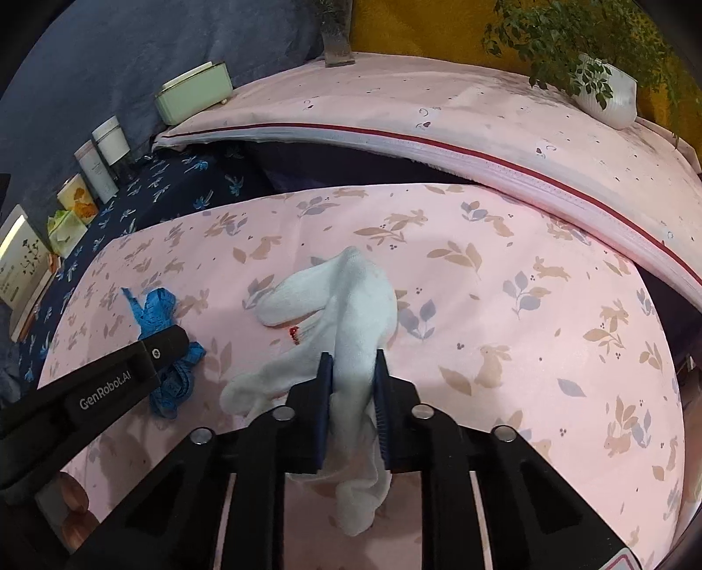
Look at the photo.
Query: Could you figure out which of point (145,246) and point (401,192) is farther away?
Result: Point (145,246)
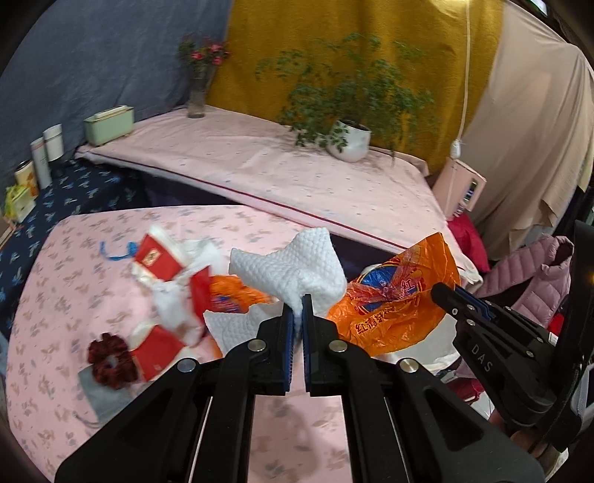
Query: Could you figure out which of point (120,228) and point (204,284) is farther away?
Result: Point (120,228)
